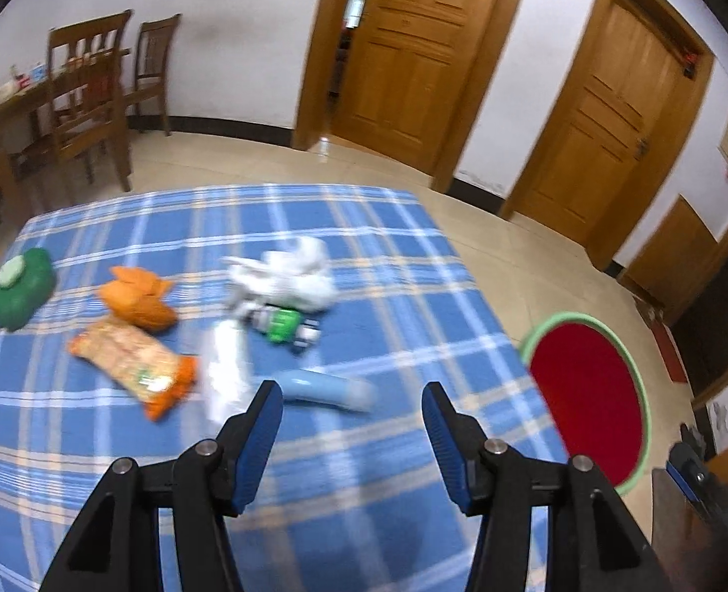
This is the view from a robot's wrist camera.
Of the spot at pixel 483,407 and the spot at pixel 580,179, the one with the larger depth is the spot at pixel 580,179.
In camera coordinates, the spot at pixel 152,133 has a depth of 5.4 ft.
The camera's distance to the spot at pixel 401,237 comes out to 1.1 ft.
